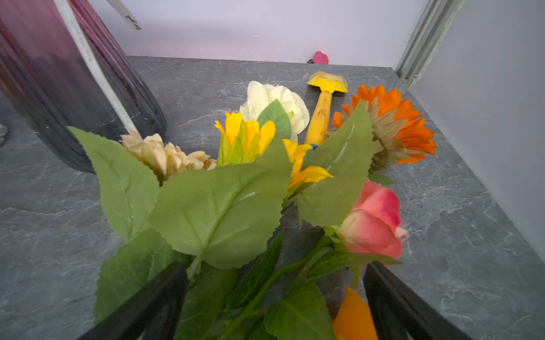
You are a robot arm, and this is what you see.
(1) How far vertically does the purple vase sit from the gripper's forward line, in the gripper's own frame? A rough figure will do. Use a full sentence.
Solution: On the wrist cam picture, the purple vase is away from where the fingers aim, vertically, by 0.07 m up.
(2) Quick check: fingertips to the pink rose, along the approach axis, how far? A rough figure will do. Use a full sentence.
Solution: Moving straight along its axis, the tool tip reaches the level of the pink rose after 0.03 m.
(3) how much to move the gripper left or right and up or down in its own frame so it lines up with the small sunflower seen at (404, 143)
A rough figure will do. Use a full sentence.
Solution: Aligning the claw with the small sunflower seen at (404, 143) in the gripper frame takes 0.11 m right and 0.03 m up.
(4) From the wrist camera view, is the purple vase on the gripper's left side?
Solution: Yes
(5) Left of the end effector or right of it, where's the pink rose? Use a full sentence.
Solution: Relative to my fingers, the pink rose is on my right.
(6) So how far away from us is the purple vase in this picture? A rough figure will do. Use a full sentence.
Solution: The depth of the purple vase is 0.14 m.
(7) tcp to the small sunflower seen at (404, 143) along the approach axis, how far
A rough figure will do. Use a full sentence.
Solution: Only counting the approach direction, the small sunflower seen at (404, 143) is forward of the fingertip plane by 0.09 m.
